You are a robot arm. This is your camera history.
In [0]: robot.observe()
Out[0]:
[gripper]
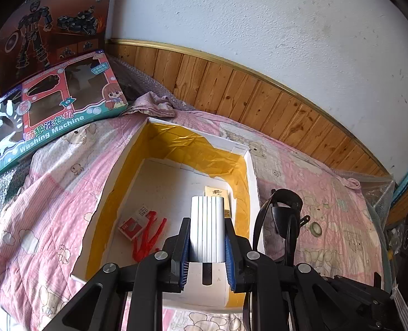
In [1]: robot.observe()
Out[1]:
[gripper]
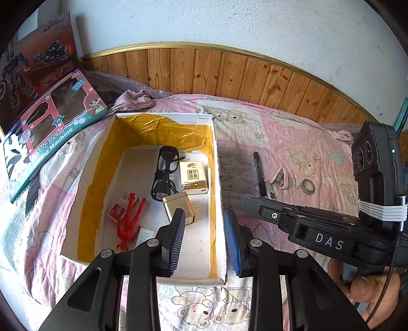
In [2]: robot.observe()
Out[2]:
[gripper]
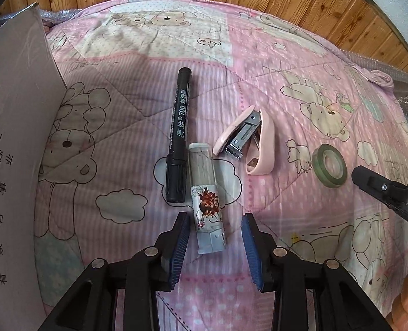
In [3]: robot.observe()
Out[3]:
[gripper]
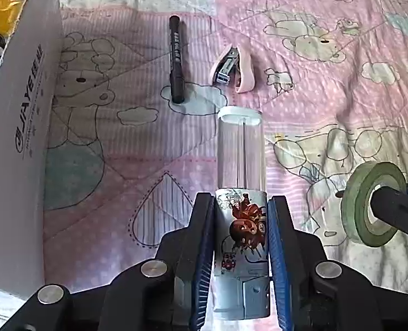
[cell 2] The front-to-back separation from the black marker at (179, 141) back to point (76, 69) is 1.2 inches.
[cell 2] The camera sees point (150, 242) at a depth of 4.4 inches.
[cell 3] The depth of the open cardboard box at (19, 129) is 8.6 inches.
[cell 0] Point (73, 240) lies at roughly 8.6 inches from the camera.
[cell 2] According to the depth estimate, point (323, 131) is 7.1 inches from the camera.
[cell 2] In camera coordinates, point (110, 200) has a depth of 4.7 inches.
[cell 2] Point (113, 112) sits 5.8 inches from the camera.
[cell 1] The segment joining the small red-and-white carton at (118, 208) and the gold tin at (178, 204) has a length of 5.1 inches.
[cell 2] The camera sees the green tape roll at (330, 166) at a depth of 6.3 inches.
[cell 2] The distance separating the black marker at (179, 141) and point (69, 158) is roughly 3.9 inches.
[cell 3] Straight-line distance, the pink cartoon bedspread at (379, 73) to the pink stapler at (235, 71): 8.0 inches.
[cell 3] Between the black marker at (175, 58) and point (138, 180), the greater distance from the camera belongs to the black marker at (175, 58).
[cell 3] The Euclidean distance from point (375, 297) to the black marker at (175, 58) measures 12.9 inches.
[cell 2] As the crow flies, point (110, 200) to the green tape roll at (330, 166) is 8.3 inches.
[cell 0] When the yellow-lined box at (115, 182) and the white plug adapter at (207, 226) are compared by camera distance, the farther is the yellow-lined box.
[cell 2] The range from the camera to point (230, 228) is 4.9 inches.
